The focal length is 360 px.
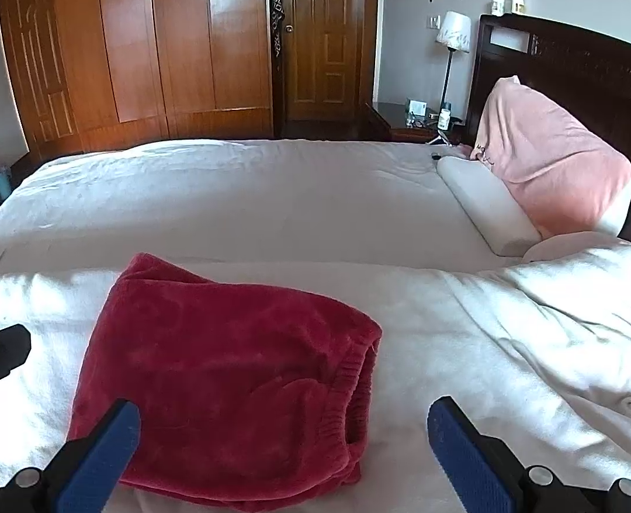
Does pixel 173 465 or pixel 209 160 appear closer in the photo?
pixel 173 465

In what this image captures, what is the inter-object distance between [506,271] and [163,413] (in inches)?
21.72

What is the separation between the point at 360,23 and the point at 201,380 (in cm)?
333.9

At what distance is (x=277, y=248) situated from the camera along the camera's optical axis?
83.8 centimetres

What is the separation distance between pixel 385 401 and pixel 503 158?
3.187ft

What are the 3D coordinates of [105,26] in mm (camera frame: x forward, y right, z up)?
(1851, -1429, 1732)

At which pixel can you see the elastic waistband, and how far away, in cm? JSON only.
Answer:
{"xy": [351, 396], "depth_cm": 29.5}

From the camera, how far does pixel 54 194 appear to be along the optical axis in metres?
1.060

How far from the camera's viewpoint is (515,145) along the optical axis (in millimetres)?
960

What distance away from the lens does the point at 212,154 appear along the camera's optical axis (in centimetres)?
129.7

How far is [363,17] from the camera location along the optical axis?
264.9cm

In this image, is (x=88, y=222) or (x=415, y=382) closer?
(x=415, y=382)

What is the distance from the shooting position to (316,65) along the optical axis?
9.807ft

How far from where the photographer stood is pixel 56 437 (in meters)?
0.303

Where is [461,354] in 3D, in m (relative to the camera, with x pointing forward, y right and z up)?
(0.420, 0.191, -0.121)

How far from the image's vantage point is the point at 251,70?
224.9 centimetres

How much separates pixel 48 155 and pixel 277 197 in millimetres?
3257
